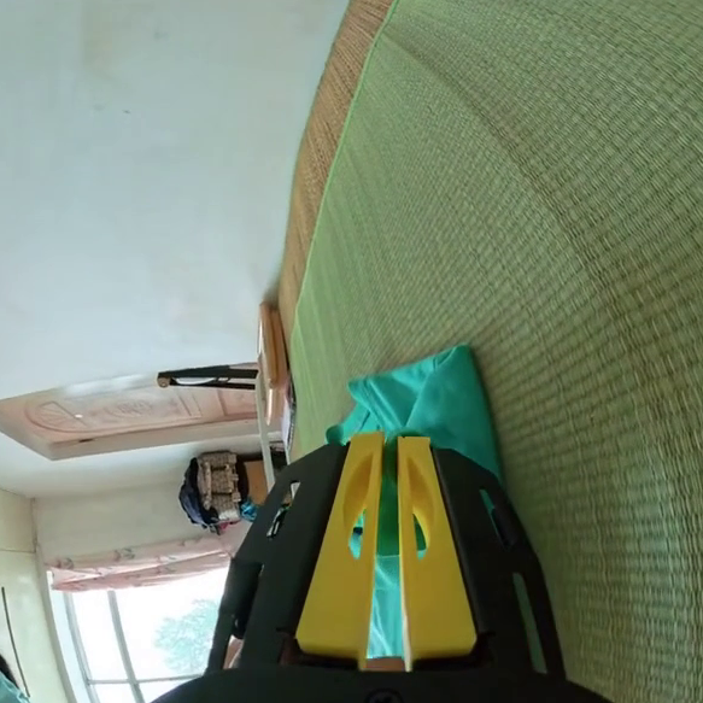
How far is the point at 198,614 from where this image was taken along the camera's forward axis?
304.1 centimetres

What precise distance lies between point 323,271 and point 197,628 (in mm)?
4489

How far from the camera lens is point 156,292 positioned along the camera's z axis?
1.294 metres

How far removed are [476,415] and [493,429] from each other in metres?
0.019

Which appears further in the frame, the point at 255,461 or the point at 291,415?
the point at 255,461

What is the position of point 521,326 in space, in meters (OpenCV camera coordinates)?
(0.114, -0.022, 0.214)

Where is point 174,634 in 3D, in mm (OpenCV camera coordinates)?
(-2359, 3254, 2856)

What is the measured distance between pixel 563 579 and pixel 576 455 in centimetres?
8.4

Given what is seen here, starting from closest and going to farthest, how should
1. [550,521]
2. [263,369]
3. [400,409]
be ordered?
[550,521]
[400,409]
[263,369]

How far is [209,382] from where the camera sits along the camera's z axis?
6.502ft

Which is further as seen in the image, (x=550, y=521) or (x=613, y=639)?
(x=550, y=521)

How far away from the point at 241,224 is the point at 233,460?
2.524 metres

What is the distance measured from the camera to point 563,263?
0.177 m

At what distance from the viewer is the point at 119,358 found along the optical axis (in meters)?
1.580

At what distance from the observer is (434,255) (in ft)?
1.068

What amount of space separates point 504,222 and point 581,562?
234mm

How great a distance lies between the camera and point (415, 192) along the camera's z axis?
359 millimetres

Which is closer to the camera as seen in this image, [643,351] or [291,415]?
[643,351]

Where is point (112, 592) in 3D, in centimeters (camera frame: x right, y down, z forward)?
(-317.6, 273.1, 292.9)

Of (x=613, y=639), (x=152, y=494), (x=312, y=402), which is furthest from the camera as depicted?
(x=152, y=494)

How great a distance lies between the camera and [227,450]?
314.4 cm

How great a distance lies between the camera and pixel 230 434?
288.2 centimetres

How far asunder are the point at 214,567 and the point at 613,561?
4.206 m
